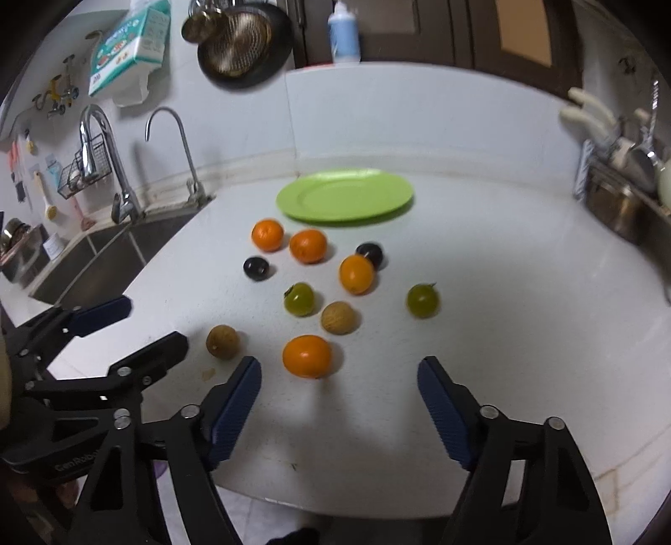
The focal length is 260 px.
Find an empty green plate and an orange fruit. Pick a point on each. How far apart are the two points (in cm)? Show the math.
Empty green plate: pixel (344, 194), depth ≈ 40.4 cm
Orange fruit: pixel (308, 355), depth ≈ 16.3 cm
Difference across the image ≈ 19.9 cm
Depth difference = 40.4 - 16.3 = 24.1 cm
Straight-line distance = √(difference across the image² + depth difference²) = √(19.9² + 24.1²) = 31.3 cm
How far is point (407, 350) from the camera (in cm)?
18.7
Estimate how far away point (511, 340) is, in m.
0.179
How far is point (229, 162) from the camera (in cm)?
52.6
